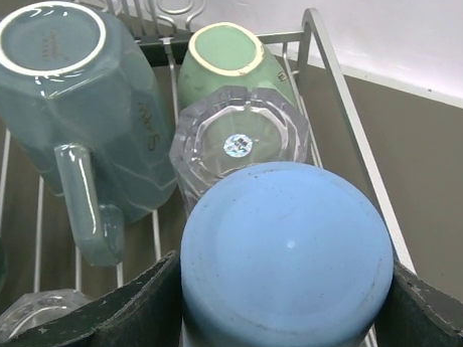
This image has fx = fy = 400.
The span of the grey-teal mug at (70, 74) from edge to edge is 7.4 cm.
In the real world, the longest dimension of the grey-teal mug at (70, 74) is about 12.6 cm.
The depth of the grey-teal mug at (70, 74) is 16.7 cm.
The distance separating the upside-down blue tumbler at (287, 286) and the mint-green mug at (226, 58) is roughly 18.3 cm.
